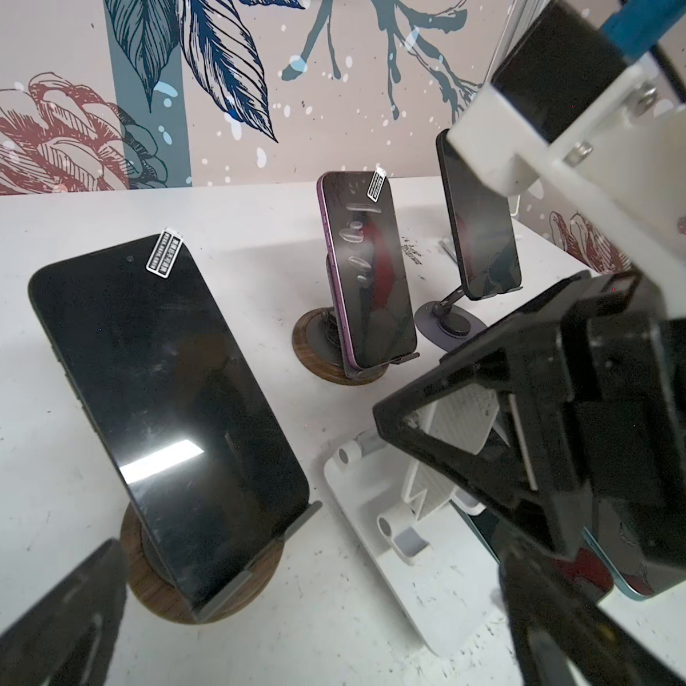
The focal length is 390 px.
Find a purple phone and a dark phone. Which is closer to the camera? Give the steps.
Purple phone: at (367, 277), depth ≈ 30.9 cm
Dark phone: at (158, 373), depth ≈ 17.3 cm
Depths: 17.3 < 30.9
Answer: dark phone
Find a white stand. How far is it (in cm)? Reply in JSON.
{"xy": [444, 587], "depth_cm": 22.2}
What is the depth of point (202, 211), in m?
0.502
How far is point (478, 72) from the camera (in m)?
0.714
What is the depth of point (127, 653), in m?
0.183
